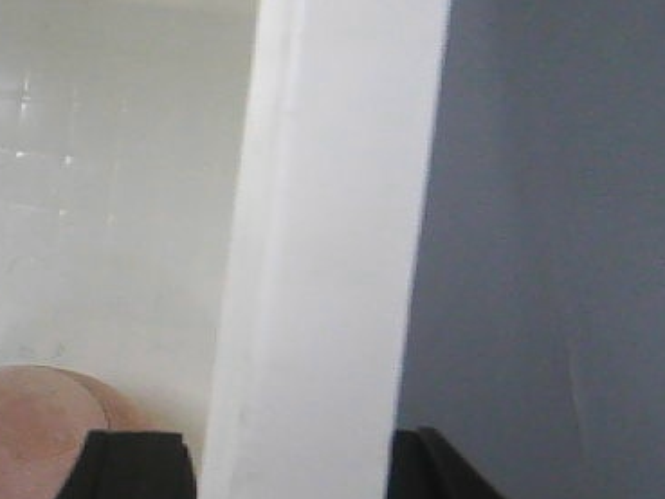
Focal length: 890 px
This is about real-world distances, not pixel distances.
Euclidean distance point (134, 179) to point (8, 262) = 2.1 inches
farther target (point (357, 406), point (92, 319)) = point (92, 319)
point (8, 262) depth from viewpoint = 12.2 inches
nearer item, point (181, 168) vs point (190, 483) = point (190, 483)
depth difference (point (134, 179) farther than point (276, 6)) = 8.8 inches
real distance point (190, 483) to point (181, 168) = 8.5 inches
